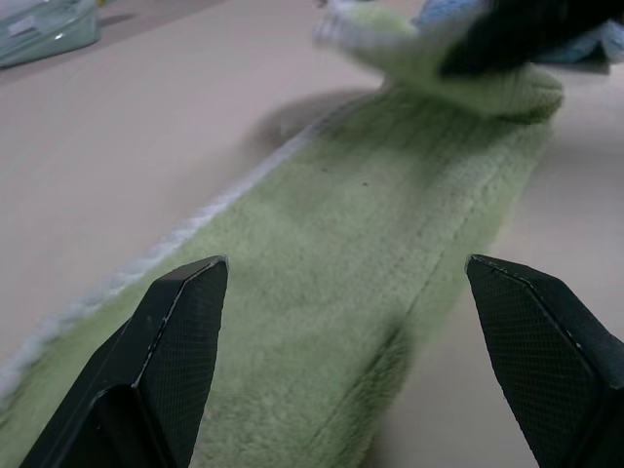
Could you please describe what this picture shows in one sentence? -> A green towel with a pale edge lies partly folded on a light-coloured surface, with two black gripper fingers in the foreground, a blurred dark object over the towel's far end, and a translucent container and something blue in the background.
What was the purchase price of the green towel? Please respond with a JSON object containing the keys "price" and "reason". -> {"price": null, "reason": "The purchase price cannot be determined from the photograph."}
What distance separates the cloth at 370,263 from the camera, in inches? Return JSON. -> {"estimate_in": 5.9}
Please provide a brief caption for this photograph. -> Green towel on a pale surface
